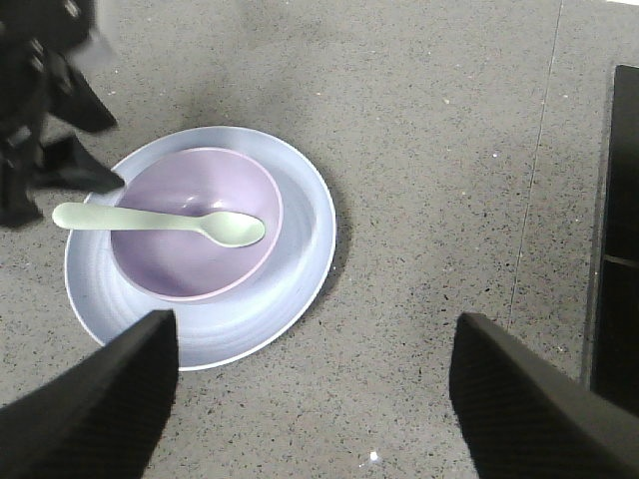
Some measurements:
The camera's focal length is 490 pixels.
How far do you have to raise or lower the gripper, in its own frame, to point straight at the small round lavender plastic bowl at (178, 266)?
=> Move the gripper 108mm down.
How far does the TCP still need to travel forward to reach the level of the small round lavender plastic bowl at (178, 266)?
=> That'd be 263mm.
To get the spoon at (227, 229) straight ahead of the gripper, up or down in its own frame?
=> You'd move down.
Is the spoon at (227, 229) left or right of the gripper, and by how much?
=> 73mm to the left or so.
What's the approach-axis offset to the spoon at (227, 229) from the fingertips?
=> 278mm ahead.
